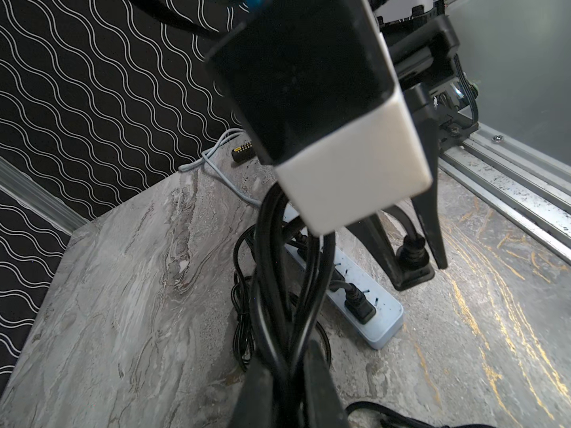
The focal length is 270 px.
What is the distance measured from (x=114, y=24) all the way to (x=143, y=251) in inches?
16.03

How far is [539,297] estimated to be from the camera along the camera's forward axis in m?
0.227

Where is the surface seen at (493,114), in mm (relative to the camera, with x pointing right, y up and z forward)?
(294, 132, 364)

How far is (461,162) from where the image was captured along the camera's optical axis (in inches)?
13.44

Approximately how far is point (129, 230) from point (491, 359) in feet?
1.979

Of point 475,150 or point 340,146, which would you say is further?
point 475,150

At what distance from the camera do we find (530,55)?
0.402 meters

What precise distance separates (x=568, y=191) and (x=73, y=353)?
2.149 feet

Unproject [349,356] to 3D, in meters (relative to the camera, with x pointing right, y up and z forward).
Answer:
(0.062, -0.128, 0.259)

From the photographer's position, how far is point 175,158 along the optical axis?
2.252ft

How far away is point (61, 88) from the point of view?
54.4 centimetres

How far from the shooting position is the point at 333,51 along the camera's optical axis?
5.8cm

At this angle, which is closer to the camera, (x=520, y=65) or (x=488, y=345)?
(x=488, y=345)

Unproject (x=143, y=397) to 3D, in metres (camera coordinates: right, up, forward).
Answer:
(-0.163, -0.198, 0.319)

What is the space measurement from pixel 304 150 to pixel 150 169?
0.719 meters

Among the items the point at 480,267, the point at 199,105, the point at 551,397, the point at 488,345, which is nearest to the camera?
the point at 551,397

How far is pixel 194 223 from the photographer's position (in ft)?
1.594

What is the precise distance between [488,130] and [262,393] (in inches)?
16.65

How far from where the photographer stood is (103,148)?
0.632 metres

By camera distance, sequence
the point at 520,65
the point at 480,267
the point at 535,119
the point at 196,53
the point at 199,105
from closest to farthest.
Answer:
the point at 480,267
the point at 535,119
the point at 520,65
the point at 196,53
the point at 199,105

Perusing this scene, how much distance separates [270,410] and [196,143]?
26.84 inches

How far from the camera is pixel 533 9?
47.3cm
